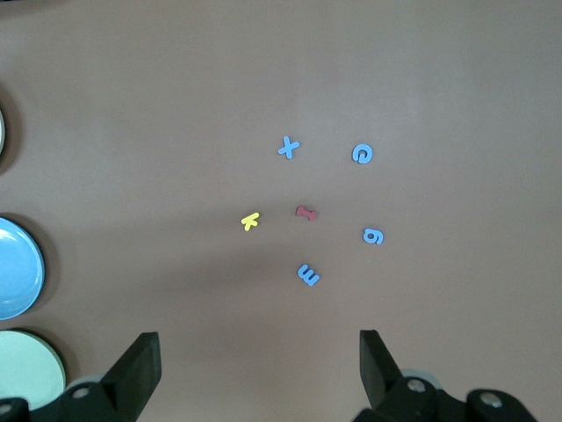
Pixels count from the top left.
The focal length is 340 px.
**How far back from the lens is the blue plate at (18, 269)?**
The camera is 24.6 in from the blue plate at (18, 269).

**What's the range from the camera to the mint green plate at (26, 370)?**
It's 25.6 in away.

**Now find how far the mint green plate at (26, 370) is from the blue plate at (18, 269).**
Roughly 7.9 in.

**I want to know how far the spot at (271, 187) is from the camera.**
23.0 in, roughly.

